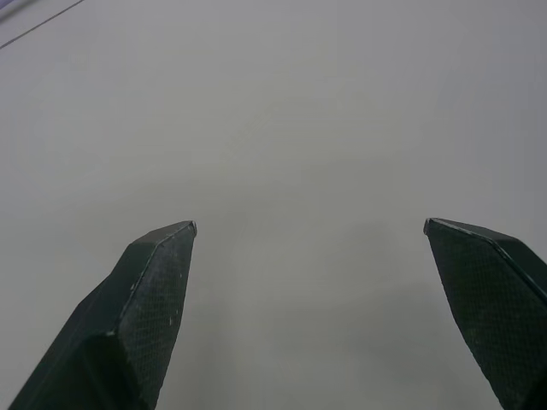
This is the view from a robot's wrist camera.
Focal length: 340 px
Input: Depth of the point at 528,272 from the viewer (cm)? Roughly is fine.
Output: Roughly 6 centimetres.
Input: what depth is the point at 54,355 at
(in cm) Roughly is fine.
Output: Roughly 6 centimetres.
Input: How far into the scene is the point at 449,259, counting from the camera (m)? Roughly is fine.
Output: Roughly 0.09 metres.
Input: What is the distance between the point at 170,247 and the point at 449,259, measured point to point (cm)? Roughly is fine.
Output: Roughly 7 centimetres.
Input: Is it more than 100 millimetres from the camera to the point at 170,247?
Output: No.
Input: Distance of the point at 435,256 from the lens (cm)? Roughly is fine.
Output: Roughly 10 centimetres.
